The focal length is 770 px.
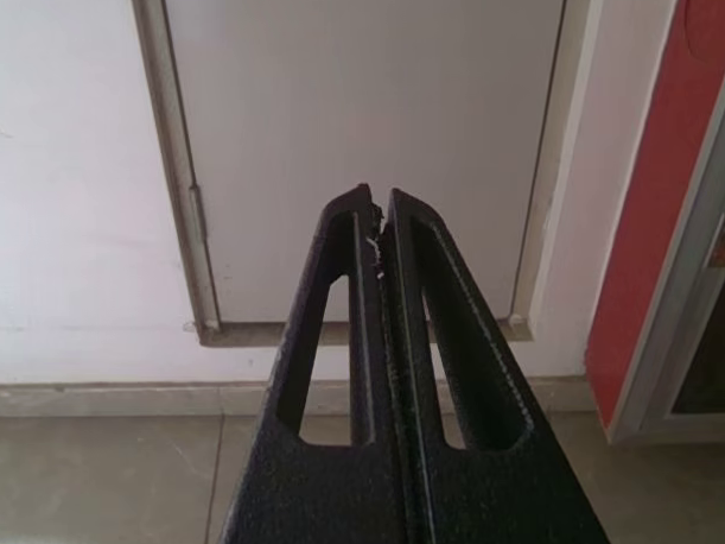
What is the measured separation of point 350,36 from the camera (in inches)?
38.55

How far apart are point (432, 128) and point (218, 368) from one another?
601 mm

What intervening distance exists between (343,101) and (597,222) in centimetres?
41.8

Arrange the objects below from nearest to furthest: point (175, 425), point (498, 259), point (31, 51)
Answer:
point (31, 51)
point (498, 259)
point (175, 425)

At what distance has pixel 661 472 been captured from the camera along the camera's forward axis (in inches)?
52.53

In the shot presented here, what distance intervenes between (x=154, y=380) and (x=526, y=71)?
848 mm

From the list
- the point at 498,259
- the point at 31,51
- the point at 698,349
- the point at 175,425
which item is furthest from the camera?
the point at 175,425

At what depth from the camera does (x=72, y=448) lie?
1.375m

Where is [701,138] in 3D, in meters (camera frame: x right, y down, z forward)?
(0.376, -0.150, 0.873)

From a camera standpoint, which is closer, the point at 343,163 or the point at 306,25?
the point at 306,25

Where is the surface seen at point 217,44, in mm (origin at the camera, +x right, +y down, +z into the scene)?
(-190, -298, 981)

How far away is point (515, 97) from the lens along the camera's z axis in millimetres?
1050

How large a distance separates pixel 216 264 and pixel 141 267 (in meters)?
0.121

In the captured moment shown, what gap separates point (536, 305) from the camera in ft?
4.185

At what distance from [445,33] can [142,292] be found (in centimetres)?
63.7

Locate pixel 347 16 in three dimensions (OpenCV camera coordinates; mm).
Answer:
(-21, -325, 962)

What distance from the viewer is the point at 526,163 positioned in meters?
1.124

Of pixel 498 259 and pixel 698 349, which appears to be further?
pixel 498 259

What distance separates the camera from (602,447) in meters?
1.372

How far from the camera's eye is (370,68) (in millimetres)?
1012

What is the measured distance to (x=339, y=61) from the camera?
1002 mm

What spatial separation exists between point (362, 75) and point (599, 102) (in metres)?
0.312
